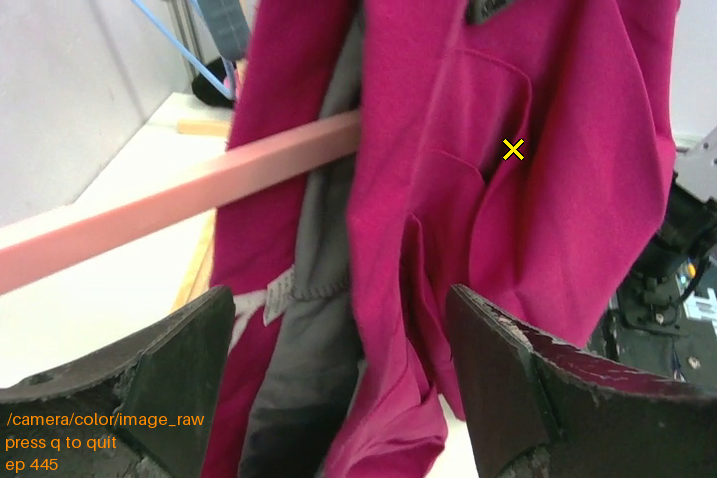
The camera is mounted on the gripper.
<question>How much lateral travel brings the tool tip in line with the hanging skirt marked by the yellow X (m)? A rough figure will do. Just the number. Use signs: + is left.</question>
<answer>-0.08</answer>
